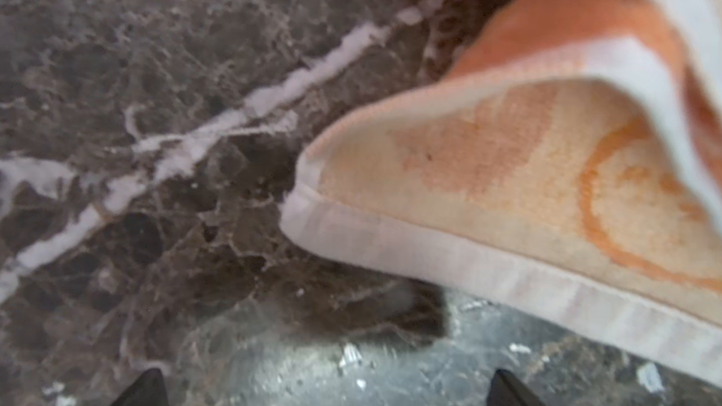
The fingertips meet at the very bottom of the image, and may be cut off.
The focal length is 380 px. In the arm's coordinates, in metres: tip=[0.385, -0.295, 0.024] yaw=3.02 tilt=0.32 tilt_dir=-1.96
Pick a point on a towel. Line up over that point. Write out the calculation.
Towel: at (629, 176)
Where the gripper would land: (316, 357)
Gap right in the picture ≈ 0.080 m
Gap up in the picture ≈ 0.049 m
Picture right, in the arm's axes = (cos(yaw), sin(yaw)) = (cos(3.02), sin(3.02)) = (-0.993, 0.121)
Picture up, in the arm's axes = (-sin(yaw), cos(yaw)) = (-0.121, -0.993)
Move = gap right · picture right + gap up · picture up = 0.080 · (-0.993, 0.121) + 0.049 · (-0.121, -0.993) = (-0.085, -0.039) m
Goal = tip + move = (0.385, -0.295) + (-0.085, -0.039) = (0.300, -0.334) m
Distance to move = √((-0.085)² + (-0.039)²) = 0.094 m
Lined up before the move (within 0.02 m)? 0.094 ≥ 0.02, so no
